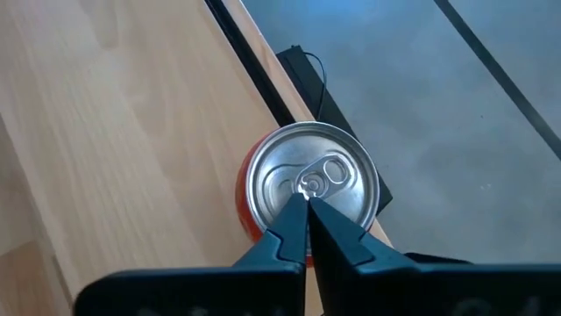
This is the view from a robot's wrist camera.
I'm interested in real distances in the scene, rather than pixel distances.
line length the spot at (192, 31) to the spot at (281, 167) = 8 in
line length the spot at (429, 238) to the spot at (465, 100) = 27 in
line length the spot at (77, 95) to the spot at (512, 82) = 70 in
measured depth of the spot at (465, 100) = 53 in
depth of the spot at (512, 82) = 55 in
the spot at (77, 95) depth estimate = 10 in
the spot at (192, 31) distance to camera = 11 in
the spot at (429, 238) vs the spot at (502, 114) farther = the spot at (502, 114)
